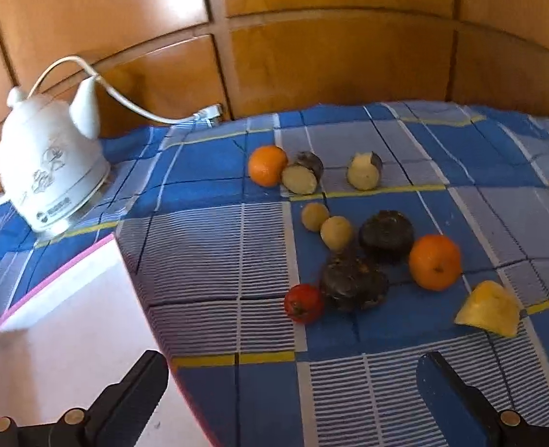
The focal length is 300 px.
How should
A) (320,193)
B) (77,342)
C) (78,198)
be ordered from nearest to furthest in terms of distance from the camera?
1. (77,342)
2. (320,193)
3. (78,198)

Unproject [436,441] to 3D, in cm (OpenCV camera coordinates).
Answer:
(9.0, 11.9, 11.4)

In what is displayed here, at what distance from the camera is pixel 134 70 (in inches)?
15.56

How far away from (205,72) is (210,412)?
1.465 ft

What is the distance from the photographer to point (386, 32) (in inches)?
14.97

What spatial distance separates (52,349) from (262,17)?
18.80 inches

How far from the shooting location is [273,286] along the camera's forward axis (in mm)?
214

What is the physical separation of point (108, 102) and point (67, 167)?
0.19 metres

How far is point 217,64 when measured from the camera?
0.41 m

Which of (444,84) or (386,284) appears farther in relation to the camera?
(444,84)

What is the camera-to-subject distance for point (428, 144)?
13.35 inches

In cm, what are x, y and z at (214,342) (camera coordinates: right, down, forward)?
(-4.1, 7.8, 18.4)

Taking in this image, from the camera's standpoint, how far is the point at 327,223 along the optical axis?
230 mm

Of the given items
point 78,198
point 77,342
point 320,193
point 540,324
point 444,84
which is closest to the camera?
point 540,324

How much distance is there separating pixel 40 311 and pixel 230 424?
21.7 centimetres

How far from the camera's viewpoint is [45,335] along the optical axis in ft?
0.66

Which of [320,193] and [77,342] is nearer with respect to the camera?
[77,342]

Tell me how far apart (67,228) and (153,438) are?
0.29 meters

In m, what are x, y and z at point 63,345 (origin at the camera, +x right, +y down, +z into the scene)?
(-0.182, 0.095, 0.190)

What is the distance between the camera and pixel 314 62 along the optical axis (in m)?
0.42

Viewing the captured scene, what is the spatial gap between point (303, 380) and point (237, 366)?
1.67 inches

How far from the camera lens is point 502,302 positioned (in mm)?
147

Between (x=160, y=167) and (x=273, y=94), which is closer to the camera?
(x=160, y=167)
